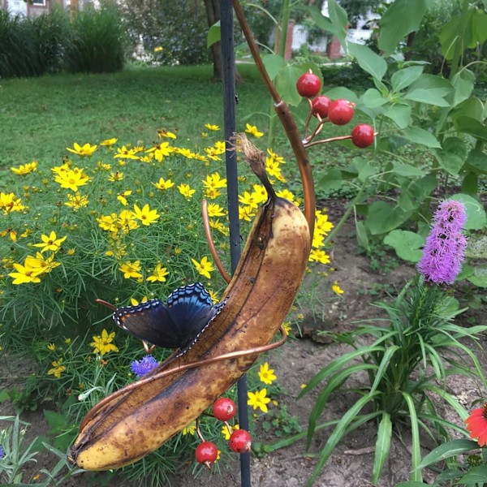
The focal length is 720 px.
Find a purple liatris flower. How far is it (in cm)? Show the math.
Pixel: (445, 244)
Opposite edges: (436, 283), (454, 200)
Size in the image = √((454 − 436)² + (283 − 200)²) = 85 px
Physical size ≈ 8.1 cm
Depth = focal length × physical size ÷ size in the image = 720 × 8.1 ÷ 85 = 68.6 cm
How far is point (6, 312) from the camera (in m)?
0.73
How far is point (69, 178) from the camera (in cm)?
70.1
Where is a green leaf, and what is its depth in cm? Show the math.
Pixel: (414, 440)
Opposite edges: (408, 394), (417, 481)
Size in the image = √((417 − 408)² + (481 − 394)²) = 87 px
Physical size ≈ 8.7 cm
Depth = focal length × physical size ÷ size in the image = 720 × 8.7 ÷ 87 = 72.0 cm
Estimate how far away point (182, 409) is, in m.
0.39
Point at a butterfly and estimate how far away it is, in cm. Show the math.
Pixel: (171, 317)
Opposite edges: (118, 325), (224, 305)
Size in the image = √((224 − 118)² + (325 − 305)²) = 108 px
Physical size ≈ 6.3 cm
Depth = focal length × physical size ÷ size in the image = 720 × 6.3 ÷ 108 = 42.0 cm
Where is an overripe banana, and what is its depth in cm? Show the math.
Pixel: (223, 335)
Opposite edges: (101, 469), (306, 223)
Size in the image = √((306 − 101)² + (469 − 223)²) = 320 px
Physical size ≈ 17.3 cm
Depth = focal length × physical size ÷ size in the image = 720 × 17.3 ÷ 320 = 38.9 cm
